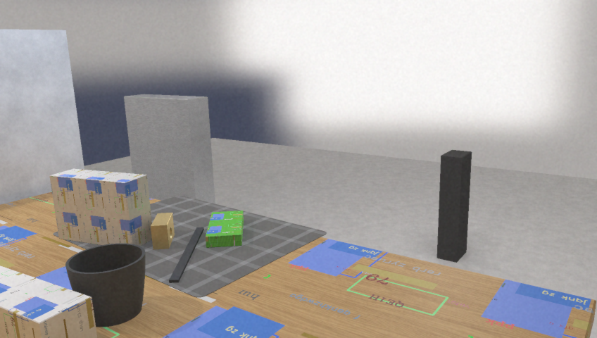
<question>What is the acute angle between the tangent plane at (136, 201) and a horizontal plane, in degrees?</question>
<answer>90</answer>
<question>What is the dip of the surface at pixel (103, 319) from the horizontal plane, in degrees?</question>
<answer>79</answer>
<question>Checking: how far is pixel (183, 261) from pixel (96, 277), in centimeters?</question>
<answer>19.6</answer>
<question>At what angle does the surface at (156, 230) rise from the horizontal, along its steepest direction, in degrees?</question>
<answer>90</answer>
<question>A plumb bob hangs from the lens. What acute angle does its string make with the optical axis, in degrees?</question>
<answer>76</answer>
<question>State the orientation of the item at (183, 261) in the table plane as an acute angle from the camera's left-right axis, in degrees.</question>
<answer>89</answer>
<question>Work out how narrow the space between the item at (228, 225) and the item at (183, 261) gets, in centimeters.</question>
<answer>1.2</answer>
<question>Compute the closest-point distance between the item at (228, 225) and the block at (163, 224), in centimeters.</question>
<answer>6.0</answer>
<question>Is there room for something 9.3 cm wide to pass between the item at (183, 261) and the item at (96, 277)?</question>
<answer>no</answer>
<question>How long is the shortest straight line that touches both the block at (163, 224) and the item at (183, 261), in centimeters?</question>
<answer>2.9</answer>
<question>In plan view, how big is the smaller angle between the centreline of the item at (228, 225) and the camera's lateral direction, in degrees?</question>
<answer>85</answer>
